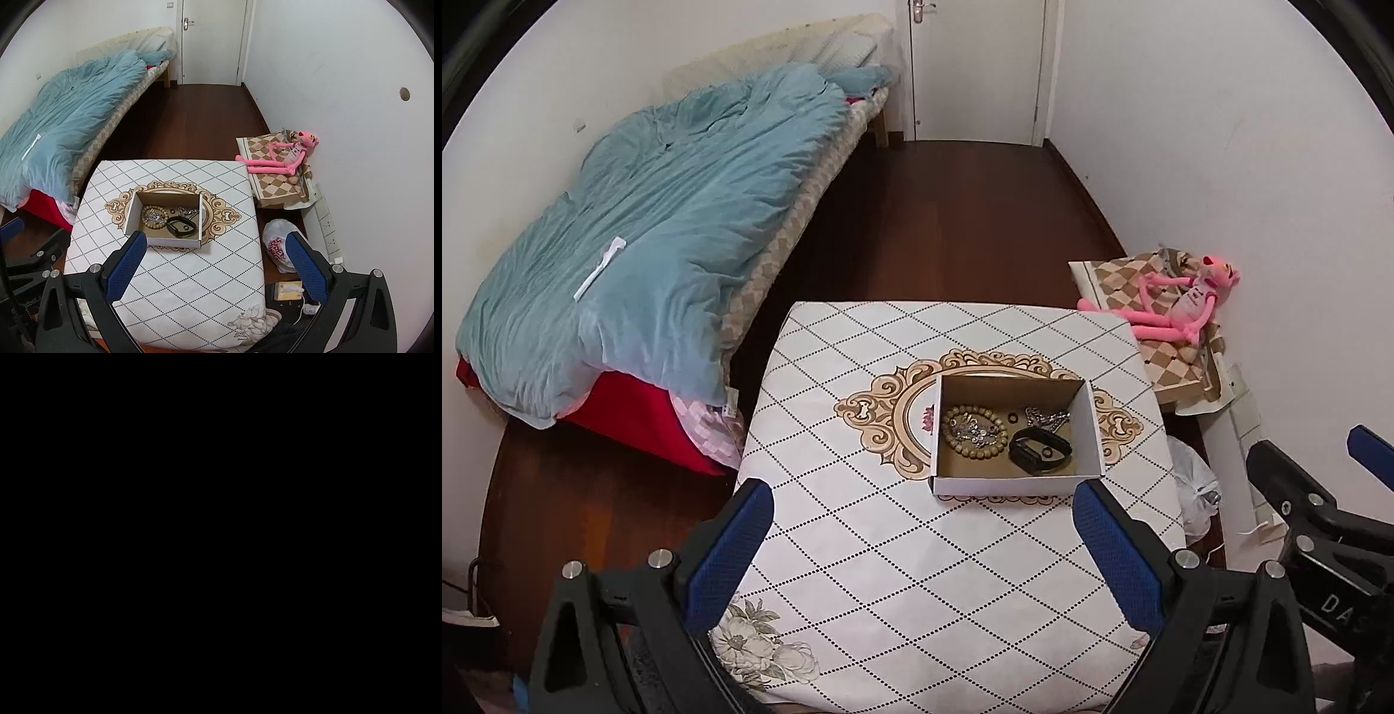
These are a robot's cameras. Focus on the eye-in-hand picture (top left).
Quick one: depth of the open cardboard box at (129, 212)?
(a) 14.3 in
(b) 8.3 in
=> (a)
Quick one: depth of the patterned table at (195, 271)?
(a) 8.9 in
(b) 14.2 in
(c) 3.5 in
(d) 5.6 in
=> (b)
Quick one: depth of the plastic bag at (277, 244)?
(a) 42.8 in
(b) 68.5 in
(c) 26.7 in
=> (c)
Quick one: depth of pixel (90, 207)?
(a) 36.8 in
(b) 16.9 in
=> (b)
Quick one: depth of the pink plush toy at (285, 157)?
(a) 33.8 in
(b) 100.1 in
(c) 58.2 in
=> (a)
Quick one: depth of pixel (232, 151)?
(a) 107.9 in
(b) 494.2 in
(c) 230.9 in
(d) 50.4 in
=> (d)
